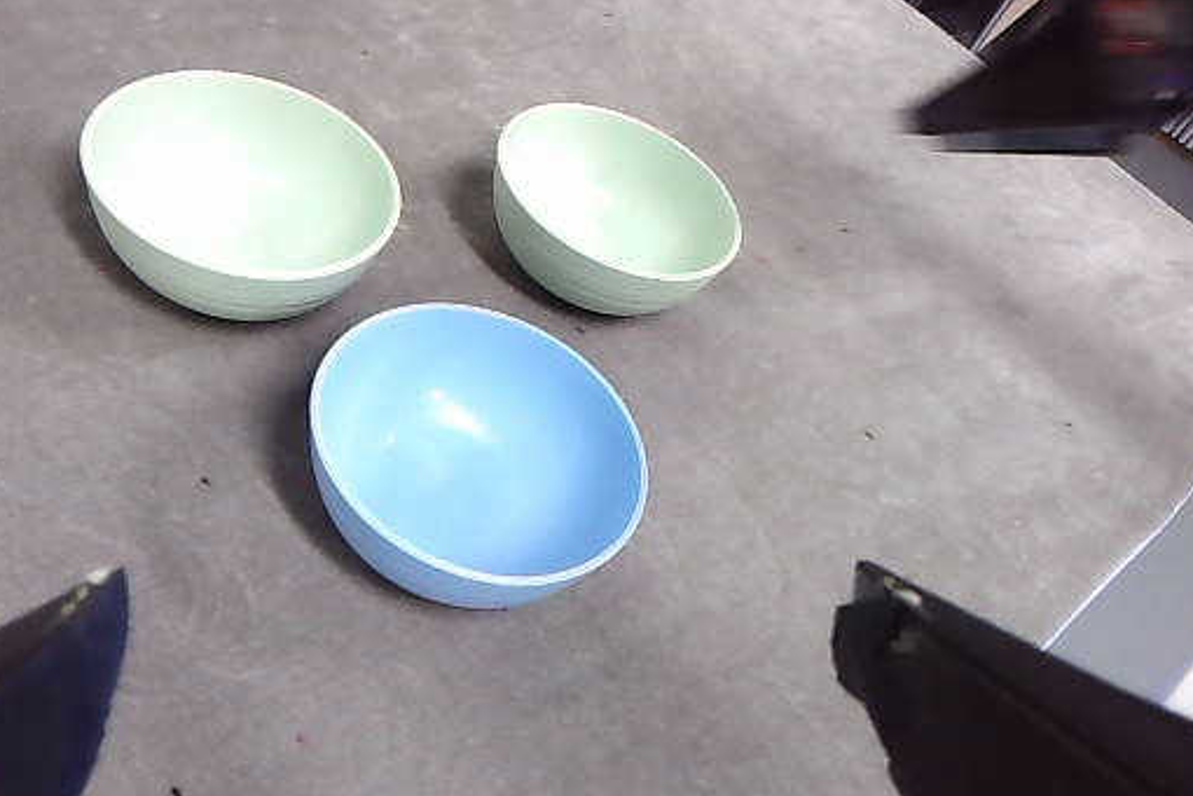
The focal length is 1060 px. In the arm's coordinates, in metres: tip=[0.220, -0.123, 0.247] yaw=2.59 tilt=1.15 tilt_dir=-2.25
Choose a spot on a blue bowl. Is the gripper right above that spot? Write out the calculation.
Blue bowl: at (480, 467)
Spot straight below the gripper: below the picture
Gap right in the picture ≈ 0.063 m
Gap up in the picture ≈ 0.226 m
Picture right, in the arm's axes = (cos(yaw), sin(yaw)) = (cos(2.59), sin(2.59)) = (-0.852, 0.524)
Picture up, in the arm's axes = (-sin(yaw), cos(yaw)) = (-0.524, -0.852)
Move = gap right * picture right + gap up * picture up = 0.063 * (-0.852, 0.524) + 0.226 * (-0.524, -0.852) = (-0.172, -0.160) m
Goal = tip + move = (0.220, -0.123) + (-0.172, -0.160) = (0.048, -0.283) m
Length of the move = sqrt((-0.172)^2 + (-0.160)^2) = 0.235 m
Lined up (within 0.02 m)? 0.235 >= 0.02, so no
